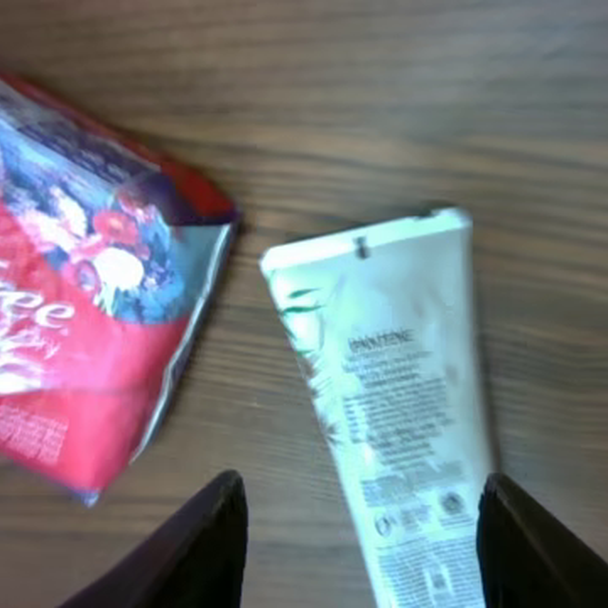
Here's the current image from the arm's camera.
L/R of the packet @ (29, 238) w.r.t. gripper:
left
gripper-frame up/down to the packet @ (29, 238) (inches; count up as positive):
0.7
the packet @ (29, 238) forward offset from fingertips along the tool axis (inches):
3.6
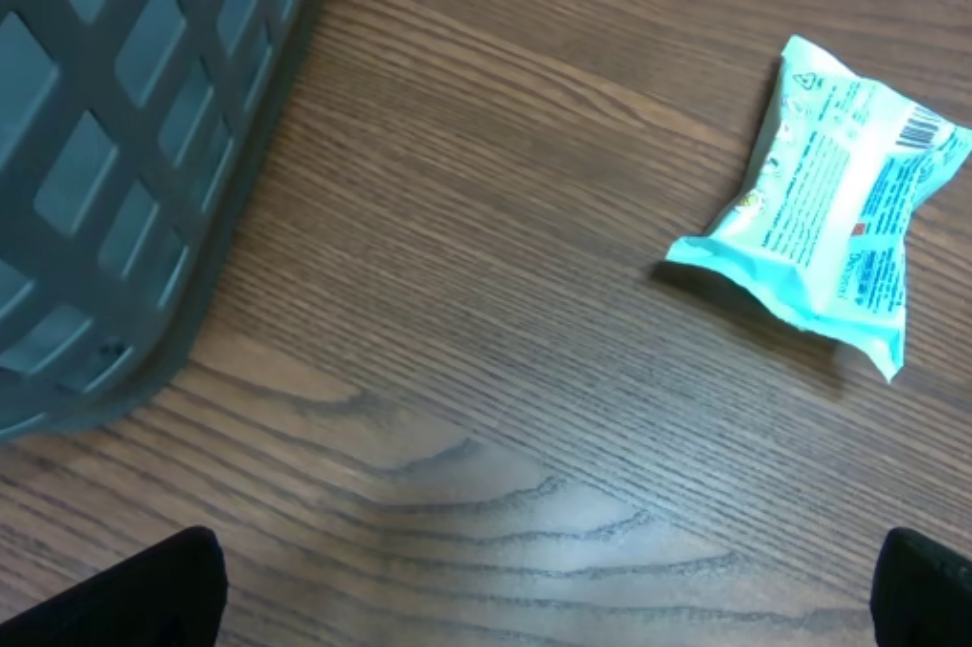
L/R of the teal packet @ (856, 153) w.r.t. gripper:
right
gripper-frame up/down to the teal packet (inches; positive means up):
1.4
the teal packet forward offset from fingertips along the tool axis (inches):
6.6
